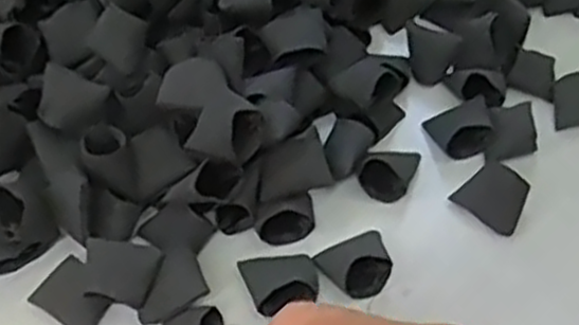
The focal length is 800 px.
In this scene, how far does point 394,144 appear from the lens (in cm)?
53.4

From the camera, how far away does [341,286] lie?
1.497 feet

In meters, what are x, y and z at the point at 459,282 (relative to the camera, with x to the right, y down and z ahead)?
(0.100, 0.070, 0.463)

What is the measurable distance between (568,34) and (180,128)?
0.988ft

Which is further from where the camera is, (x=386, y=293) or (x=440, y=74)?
(x=440, y=74)

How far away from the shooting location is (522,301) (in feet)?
1.497

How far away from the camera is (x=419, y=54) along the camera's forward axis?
559mm

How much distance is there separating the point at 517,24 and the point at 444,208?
0.508ft

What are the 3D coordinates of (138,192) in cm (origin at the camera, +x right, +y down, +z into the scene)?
(-9.1, 1.8, 48.5)

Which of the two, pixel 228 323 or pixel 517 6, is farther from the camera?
pixel 517 6

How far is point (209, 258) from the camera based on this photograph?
486 millimetres

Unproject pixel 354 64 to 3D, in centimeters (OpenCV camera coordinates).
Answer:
(4.4, -6.7, 54.3)

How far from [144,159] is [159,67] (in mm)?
65

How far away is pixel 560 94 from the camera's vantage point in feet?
1.773

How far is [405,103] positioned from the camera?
1.825 ft

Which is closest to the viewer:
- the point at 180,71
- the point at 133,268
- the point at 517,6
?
the point at 133,268

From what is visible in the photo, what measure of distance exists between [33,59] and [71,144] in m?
0.075

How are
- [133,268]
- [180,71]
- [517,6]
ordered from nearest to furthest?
[133,268] < [180,71] < [517,6]

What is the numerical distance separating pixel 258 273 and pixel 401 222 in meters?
0.094

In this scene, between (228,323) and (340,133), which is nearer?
(228,323)

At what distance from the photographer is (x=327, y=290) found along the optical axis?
456 mm

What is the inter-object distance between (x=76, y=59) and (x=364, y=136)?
0.649 ft

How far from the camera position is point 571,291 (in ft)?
1.503
